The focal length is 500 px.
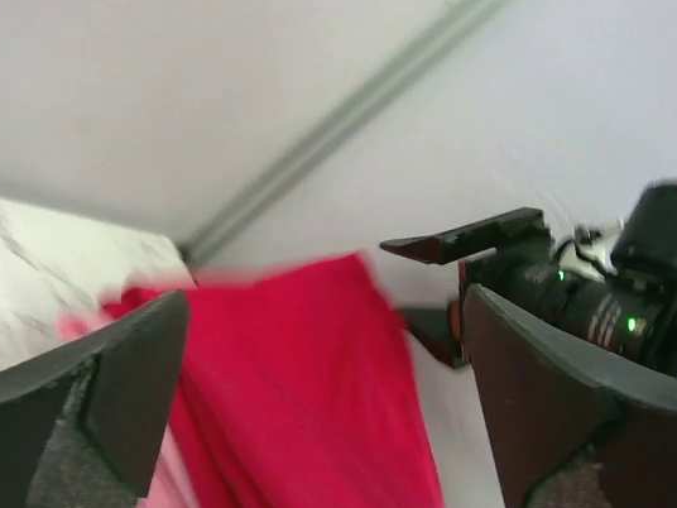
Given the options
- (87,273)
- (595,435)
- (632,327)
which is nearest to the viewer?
(595,435)

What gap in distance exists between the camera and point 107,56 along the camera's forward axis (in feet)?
1.076

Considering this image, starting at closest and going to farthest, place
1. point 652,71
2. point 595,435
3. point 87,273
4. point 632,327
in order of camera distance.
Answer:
1. point 595,435
2. point 632,327
3. point 87,273
4. point 652,71

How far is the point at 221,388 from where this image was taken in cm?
24.4

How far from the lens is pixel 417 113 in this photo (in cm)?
51.6

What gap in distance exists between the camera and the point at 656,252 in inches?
11.00

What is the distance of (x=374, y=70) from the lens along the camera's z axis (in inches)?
20.04

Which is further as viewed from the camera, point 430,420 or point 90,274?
point 430,420

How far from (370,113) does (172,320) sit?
437 mm

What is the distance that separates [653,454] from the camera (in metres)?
0.065

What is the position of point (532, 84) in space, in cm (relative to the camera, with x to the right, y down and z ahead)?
(18.7, -16.4, 47.5)

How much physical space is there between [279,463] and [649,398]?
0.193 m

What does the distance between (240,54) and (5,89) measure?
16.9 centimetres

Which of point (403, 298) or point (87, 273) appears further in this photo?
point (403, 298)

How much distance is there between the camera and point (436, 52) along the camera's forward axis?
0.508 meters

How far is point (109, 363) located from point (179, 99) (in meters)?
0.343

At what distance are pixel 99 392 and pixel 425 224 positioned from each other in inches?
16.87

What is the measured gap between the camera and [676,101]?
1.399ft

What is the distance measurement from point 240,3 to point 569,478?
36.4 cm

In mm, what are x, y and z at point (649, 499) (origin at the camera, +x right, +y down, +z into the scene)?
(42, 33, 67)

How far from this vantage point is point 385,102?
1.728 ft

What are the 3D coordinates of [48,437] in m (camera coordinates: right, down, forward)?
(-0.046, 0.029, 0.077)

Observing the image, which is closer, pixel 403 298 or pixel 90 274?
pixel 90 274
